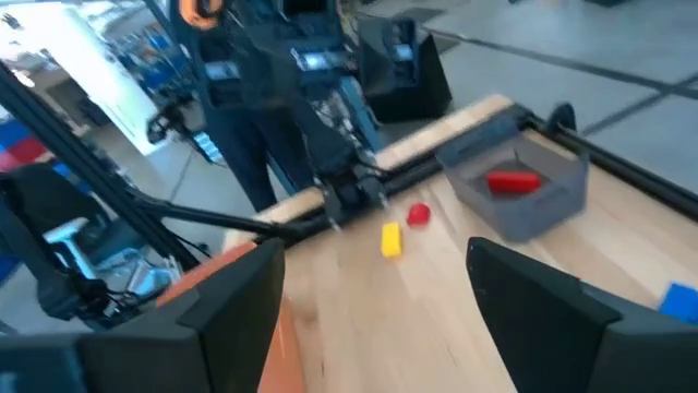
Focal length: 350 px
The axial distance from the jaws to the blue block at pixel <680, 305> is 16.1 cm.
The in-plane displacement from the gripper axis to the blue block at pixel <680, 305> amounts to 28.7 cm right and 14.7 cm down.
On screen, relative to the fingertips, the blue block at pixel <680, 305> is lower.
